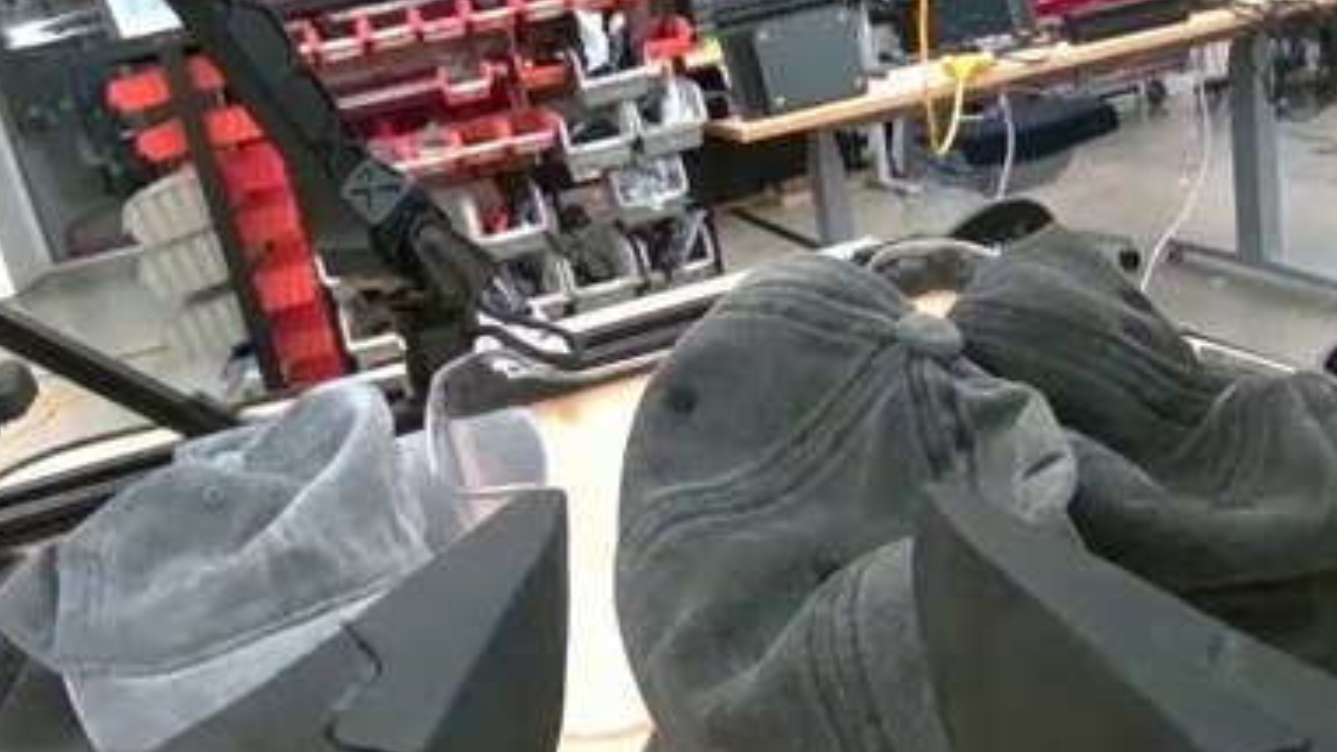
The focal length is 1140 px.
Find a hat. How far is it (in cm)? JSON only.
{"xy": [236, 557], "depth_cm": 43.5}
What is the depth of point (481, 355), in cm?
76.0
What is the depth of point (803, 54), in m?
2.545
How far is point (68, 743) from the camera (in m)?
0.460
